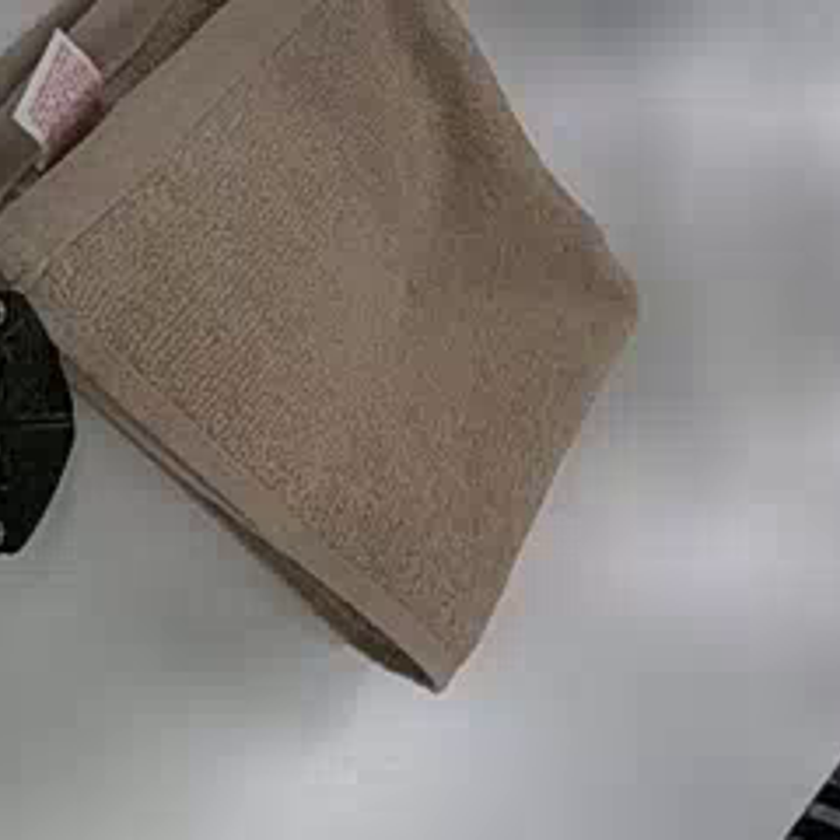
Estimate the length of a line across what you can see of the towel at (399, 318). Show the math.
Real size ≈ 21.1 cm
Edge pixels: (112, 75), (561, 456)
Size in the image = sqrt((561 - 112)^2 + (456 - 75)^2) = 589 px
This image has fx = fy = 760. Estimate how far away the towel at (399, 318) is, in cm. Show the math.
Depth = focal length * real size / size in the image = 760 * 21.1 / 589 = 27.2 cm
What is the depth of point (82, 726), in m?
0.214
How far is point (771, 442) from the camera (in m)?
0.496
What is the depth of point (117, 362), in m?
0.205
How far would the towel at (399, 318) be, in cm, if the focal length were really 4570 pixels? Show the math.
Depth = focal length * real size / size in the image = 4570 * 21.1 / 589 = 163.7 cm
